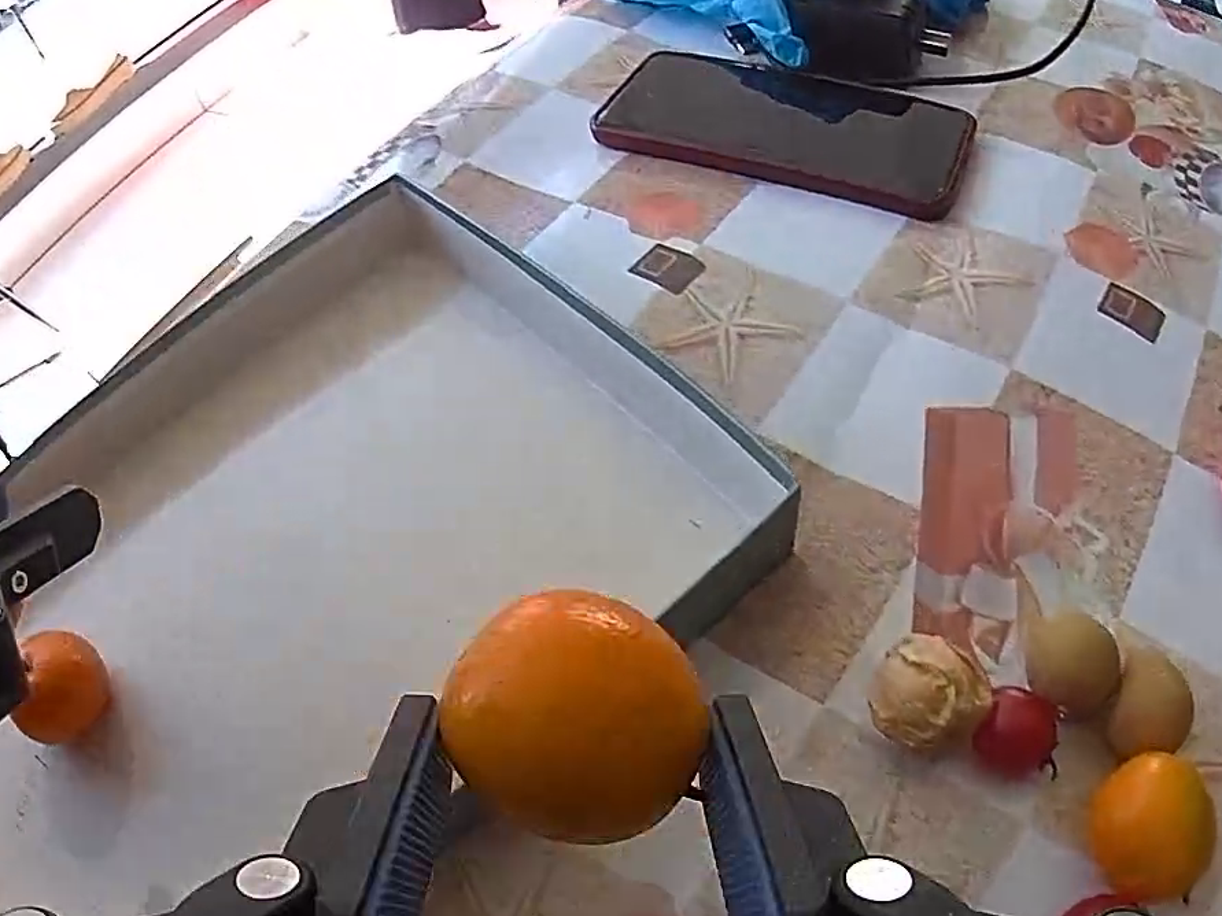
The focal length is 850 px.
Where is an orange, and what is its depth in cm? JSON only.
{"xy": [573, 713], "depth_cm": 9.9}
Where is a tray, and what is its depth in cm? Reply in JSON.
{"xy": [429, 443], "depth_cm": 27.9}
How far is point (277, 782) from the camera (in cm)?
22.6
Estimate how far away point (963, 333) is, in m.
0.262
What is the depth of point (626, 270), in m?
0.308
